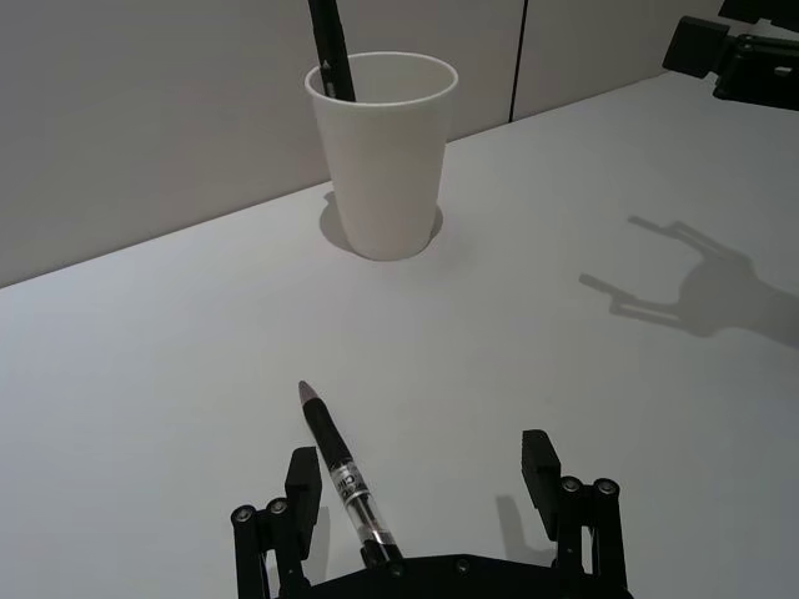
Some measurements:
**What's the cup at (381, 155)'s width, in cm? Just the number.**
7.4

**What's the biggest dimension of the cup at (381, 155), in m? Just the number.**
0.128

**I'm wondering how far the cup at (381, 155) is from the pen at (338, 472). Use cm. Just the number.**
16.8

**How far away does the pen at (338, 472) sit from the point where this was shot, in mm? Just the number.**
223

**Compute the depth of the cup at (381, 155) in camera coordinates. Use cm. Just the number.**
27.6

